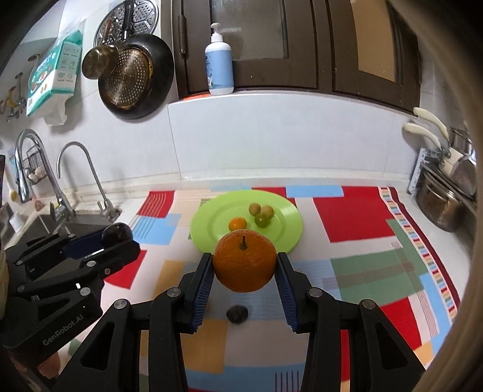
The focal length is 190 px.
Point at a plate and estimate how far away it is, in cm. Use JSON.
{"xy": [290, 238], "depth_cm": 32.4}
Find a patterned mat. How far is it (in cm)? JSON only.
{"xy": [356, 217], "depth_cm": 37.5}
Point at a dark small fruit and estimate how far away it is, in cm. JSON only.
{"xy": [238, 314], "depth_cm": 21.0}
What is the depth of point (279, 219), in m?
0.38
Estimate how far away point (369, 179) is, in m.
0.44
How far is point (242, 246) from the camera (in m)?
0.10
